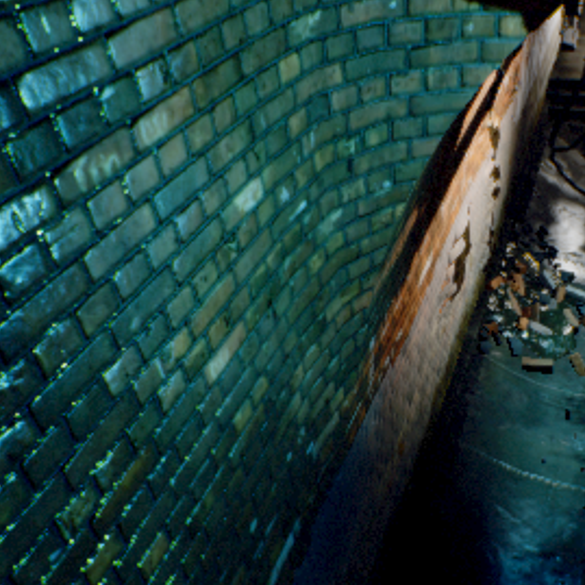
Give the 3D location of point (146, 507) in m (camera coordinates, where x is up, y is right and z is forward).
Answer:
(-0.59, -0.38, 1.94)

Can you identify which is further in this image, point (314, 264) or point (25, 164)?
point (314, 264)

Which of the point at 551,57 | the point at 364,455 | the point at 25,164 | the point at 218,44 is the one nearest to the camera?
the point at 25,164

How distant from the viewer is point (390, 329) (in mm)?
3897

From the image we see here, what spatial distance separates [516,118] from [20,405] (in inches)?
315

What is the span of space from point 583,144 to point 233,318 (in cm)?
1067

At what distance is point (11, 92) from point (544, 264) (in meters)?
7.96

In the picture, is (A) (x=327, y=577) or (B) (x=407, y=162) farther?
(A) (x=327, y=577)

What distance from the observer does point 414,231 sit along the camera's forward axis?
3.97 meters

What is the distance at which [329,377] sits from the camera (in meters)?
3.10

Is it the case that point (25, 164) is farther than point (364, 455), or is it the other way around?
point (364, 455)

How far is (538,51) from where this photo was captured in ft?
31.8

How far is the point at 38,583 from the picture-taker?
159 cm

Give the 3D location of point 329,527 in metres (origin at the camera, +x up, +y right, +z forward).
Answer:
(-1.18, 0.20, 3.42)

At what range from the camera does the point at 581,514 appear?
215 inches

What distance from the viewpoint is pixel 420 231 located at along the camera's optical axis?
13.7 feet

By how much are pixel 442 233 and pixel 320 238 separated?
237 centimetres

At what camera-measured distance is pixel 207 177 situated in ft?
6.76

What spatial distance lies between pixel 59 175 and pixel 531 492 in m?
5.24

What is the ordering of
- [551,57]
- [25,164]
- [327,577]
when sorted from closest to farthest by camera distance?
[25,164]
[327,577]
[551,57]

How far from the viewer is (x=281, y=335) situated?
2635mm

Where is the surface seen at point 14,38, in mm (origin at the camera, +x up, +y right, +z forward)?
(450, -480, 1419)

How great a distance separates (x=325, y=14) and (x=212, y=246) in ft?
3.17
